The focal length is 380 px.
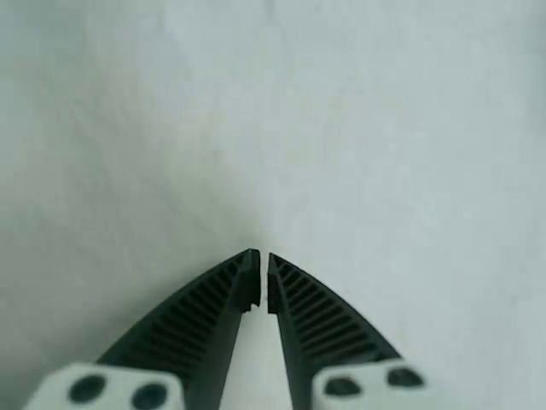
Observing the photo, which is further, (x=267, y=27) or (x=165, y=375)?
(x=267, y=27)

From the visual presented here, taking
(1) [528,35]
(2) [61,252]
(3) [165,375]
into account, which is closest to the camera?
(3) [165,375]

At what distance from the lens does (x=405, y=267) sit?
138mm

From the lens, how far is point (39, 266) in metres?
0.126

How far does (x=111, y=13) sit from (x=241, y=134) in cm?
6.1

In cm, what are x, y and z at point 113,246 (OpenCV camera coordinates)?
(-5.6, 1.4, 12.9)

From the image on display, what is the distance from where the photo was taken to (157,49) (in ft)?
0.440

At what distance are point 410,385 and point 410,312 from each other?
0.211 feet

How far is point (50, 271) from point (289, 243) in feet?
0.260

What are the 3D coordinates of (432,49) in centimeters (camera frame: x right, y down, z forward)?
(5.7, -5.8, 14.5)

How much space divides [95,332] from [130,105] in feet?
0.251

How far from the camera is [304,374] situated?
0.270ft

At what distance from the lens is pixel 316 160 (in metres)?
0.137

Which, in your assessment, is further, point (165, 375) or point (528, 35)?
point (528, 35)

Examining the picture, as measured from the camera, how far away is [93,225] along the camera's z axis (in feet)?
0.422

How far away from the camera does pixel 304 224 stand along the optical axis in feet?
0.445

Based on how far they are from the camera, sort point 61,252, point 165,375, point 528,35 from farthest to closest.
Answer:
point 528,35, point 61,252, point 165,375

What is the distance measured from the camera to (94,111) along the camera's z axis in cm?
13.1

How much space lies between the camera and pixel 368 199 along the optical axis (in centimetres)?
13.8

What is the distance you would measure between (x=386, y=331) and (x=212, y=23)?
0.125 m

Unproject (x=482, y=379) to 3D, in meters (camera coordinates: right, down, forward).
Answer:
(0.072, 0.062, 0.138)

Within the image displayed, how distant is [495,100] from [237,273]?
116 mm
